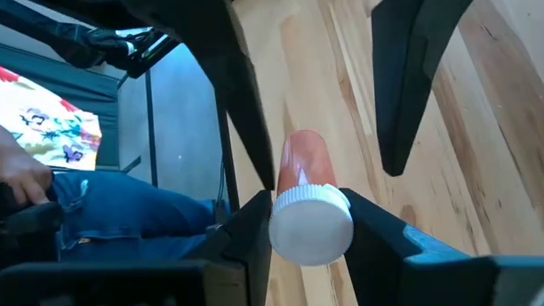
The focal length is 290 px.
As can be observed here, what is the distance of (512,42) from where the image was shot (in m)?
0.281

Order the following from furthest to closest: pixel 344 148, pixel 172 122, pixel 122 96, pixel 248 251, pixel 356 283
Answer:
pixel 122 96 → pixel 172 122 → pixel 344 148 → pixel 356 283 → pixel 248 251

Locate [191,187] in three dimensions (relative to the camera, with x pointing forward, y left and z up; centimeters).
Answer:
(173.0, 47.7, -20.3)

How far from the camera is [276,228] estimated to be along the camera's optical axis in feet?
0.282

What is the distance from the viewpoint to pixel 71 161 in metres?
1.803

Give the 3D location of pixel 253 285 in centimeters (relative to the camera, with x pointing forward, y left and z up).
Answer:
(6.8, 0.4, -3.1)

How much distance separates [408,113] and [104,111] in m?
2.516

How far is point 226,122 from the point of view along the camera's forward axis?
1.683 ft

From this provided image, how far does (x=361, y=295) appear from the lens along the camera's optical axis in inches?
3.20

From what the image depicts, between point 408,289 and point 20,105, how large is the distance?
222.2 cm

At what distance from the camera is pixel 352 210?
86 mm

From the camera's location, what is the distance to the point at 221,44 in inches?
3.54

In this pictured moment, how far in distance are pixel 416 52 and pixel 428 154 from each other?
10.84 inches

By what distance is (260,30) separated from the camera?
49.2cm

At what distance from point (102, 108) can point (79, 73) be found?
0.295m

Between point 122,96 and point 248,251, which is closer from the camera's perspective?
point 248,251

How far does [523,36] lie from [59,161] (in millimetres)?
2114

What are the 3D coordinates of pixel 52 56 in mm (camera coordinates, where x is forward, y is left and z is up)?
(2019, 1526, 670)

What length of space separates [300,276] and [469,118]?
0.282 meters

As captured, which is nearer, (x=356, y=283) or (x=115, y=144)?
(x=356, y=283)

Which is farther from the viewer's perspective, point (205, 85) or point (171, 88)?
point (171, 88)

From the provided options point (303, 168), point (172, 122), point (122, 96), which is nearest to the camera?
point (303, 168)

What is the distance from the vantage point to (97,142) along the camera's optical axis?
6.562ft
